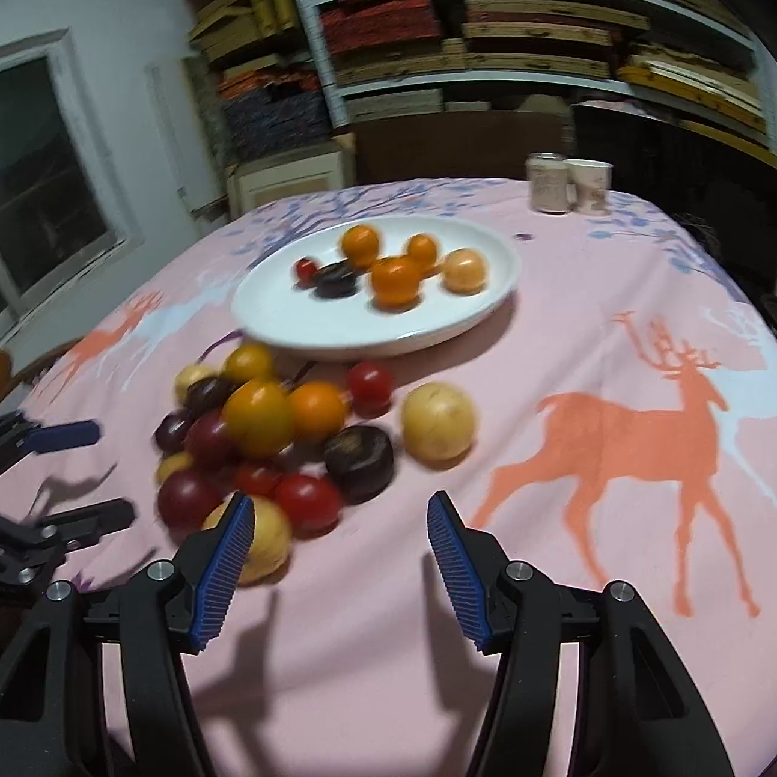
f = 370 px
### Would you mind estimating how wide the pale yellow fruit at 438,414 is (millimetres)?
Looks like 39 mm.

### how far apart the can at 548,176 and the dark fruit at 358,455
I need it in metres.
Estimated: 0.502 m.

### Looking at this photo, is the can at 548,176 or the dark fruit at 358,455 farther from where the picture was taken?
the can

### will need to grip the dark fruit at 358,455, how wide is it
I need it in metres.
Roughly 0.035 m.

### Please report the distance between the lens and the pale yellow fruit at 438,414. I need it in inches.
It's roughly 7.0 in from the lens.

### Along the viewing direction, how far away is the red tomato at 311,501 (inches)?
Looks like 6.6 in.

